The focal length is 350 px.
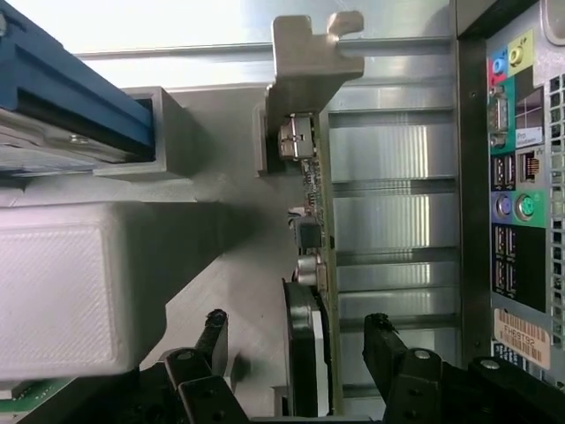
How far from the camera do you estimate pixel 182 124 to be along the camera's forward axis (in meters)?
0.177

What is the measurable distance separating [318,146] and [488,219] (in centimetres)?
12.1

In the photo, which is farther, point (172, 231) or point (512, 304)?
point (512, 304)

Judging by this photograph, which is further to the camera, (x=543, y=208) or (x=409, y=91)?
(x=409, y=91)

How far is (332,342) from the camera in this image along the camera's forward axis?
0.404 ft

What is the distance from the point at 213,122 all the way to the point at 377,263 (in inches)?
4.87

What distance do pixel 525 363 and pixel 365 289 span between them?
85 mm

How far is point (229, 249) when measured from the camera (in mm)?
196

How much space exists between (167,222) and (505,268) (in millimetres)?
168

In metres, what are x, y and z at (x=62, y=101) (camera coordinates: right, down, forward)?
(-0.059, -0.031, 0.093)

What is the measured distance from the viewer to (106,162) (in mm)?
150

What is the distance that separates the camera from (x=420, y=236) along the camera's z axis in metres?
0.202

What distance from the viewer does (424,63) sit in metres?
0.197

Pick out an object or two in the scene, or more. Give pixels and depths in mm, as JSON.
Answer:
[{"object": "white block", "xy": [61, 282], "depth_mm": 54}]

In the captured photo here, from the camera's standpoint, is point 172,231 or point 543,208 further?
point 543,208

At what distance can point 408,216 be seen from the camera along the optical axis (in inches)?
7.92

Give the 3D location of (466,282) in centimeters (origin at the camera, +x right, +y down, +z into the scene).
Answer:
(10.0, 3.6, 18.6)

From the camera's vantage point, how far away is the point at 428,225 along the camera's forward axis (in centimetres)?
20.1
